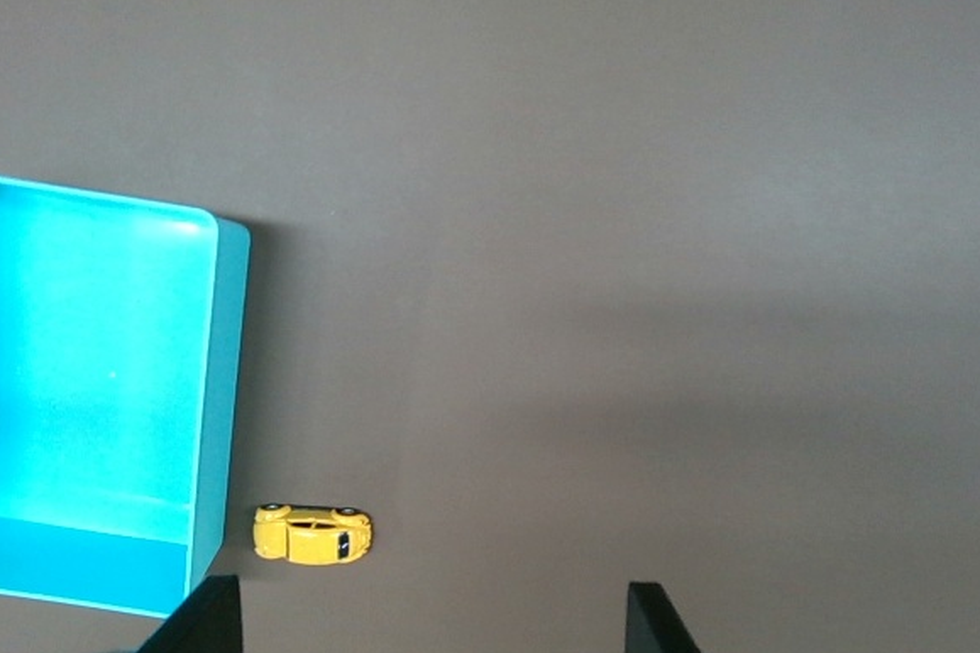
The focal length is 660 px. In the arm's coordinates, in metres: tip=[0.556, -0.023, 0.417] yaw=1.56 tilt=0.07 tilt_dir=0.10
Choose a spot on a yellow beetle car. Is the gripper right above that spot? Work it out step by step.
Yellow beetle car: at (319, 537)
Spot straight below the gripper: (460, 368)
Gap right in the picture ≈ -0.127 m
Gap up in the picture ≈ -0.143 m
Picture right, in the arm's axes = (cos(yaw), sin(yaw)) = (cos(1.56), sin(1.56)) = (0.011, 1.000)
Picture up, in the arm's axes = (-sin(yaw), cos(yaw)) = (-1.000, 0.011)
Move = gap right · picture right + gap up · picture up = -0.127 · (0.011, 1.000) + (-0.143) · (-1.000, 0.011) = (0.142, -0.129) m
Goal = tip + move = (0.556, -0.023) + (0.142, -0.129) = (0.698, -0.152) m
Length of the move = √(0.142² + (-0.129)²) = 0.192 m
Lined up (within 0.02 m)? 0.192 ≥ 0.02, so no
